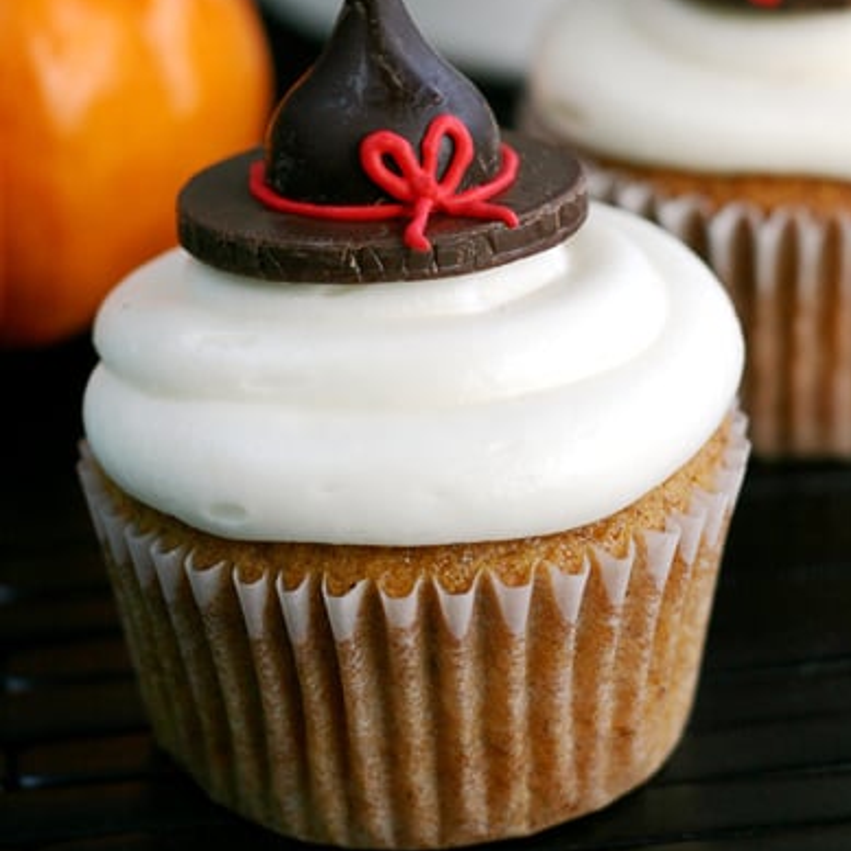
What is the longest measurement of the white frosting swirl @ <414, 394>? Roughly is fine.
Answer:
roughly 6 cm
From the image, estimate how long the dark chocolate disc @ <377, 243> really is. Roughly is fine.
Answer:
roughly 4 cm
